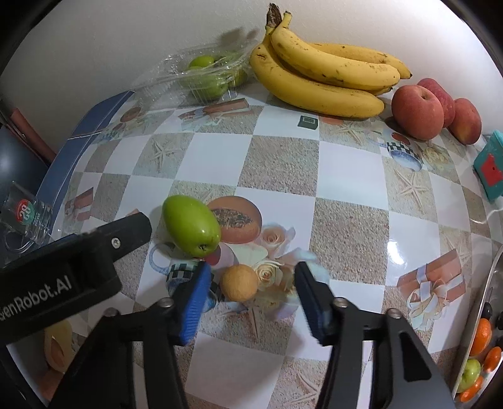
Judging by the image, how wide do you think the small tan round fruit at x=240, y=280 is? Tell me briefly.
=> About 1.0 inches.
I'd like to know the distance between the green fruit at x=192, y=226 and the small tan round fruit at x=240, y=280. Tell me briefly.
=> Around 1.8 inches.
